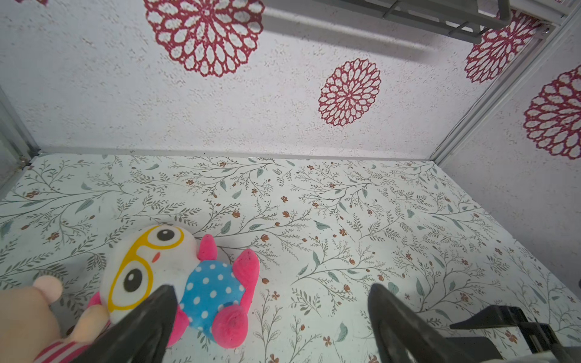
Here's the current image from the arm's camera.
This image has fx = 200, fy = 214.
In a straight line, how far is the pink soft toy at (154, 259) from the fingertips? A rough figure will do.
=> 21 cm
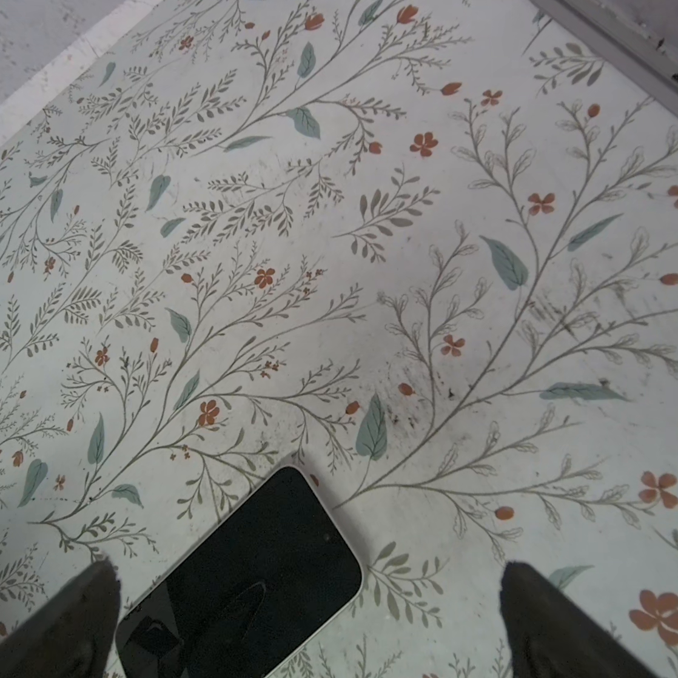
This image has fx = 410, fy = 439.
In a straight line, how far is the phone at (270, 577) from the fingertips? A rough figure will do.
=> 14 cm
